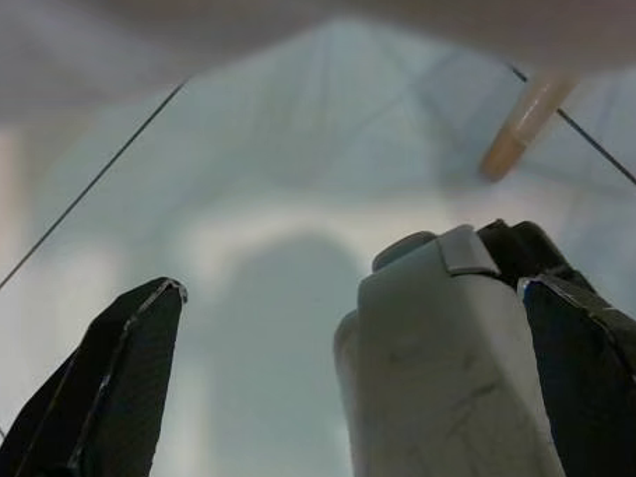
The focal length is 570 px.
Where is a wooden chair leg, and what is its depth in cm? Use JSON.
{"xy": [545, 90], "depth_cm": 38.0}
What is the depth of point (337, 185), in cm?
52.0
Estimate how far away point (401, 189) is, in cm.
50.6
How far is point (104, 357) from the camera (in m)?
0.083
